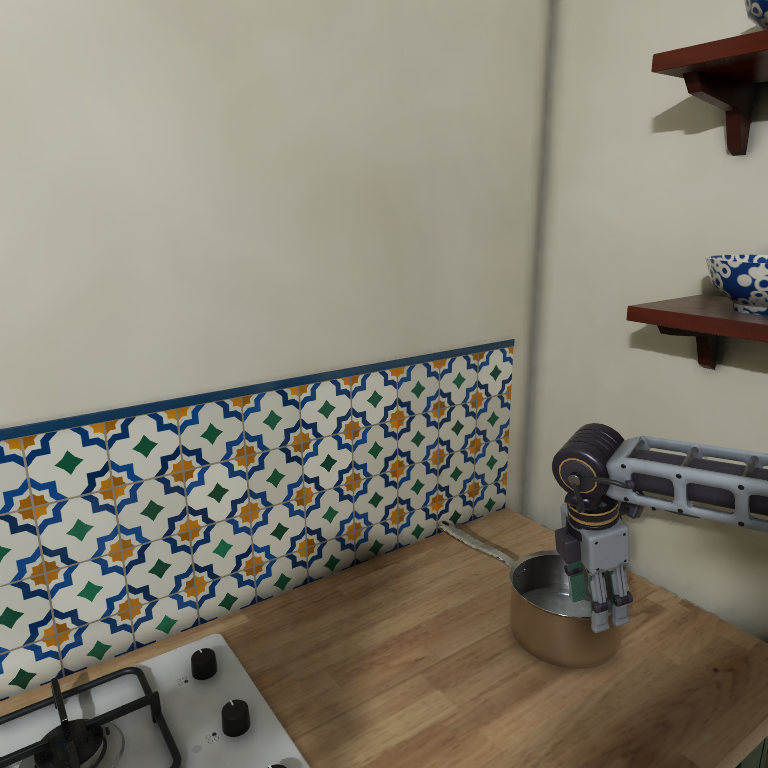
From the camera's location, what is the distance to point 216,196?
874 mm

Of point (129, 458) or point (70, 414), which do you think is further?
point (129, 458)

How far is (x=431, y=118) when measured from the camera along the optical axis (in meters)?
1.05

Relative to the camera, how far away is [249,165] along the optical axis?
35.07 inches

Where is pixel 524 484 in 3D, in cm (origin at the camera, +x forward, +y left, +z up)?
(141.5, -32.1, -23.0)

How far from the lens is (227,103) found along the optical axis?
85.4 cm

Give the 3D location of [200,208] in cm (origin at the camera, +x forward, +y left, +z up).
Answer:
(86.5, 25.6, 24.5)

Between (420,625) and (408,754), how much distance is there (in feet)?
0.81

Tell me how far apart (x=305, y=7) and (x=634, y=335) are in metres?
0.76

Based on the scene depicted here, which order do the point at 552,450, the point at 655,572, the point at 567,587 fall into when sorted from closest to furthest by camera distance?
1. the point at 567,587
2. the point at 655,572
3. the point at 552,450

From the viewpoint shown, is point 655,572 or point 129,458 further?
point 655,572

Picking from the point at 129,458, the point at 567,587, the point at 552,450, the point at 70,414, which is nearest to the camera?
the point at 70,414

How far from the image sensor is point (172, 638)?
38.39 inches

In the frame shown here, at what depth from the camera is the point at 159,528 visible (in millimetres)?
933

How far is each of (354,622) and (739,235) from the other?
0.86 metres

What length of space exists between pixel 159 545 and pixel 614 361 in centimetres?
85.7

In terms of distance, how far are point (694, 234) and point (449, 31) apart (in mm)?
525

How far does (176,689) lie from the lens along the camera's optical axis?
86.3 cm

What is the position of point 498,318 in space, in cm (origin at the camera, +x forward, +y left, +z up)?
(124.9, -23.1, 13.2)

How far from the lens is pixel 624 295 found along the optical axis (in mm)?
1125

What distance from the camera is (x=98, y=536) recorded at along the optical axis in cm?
88.3

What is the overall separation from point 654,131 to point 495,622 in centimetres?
85.1
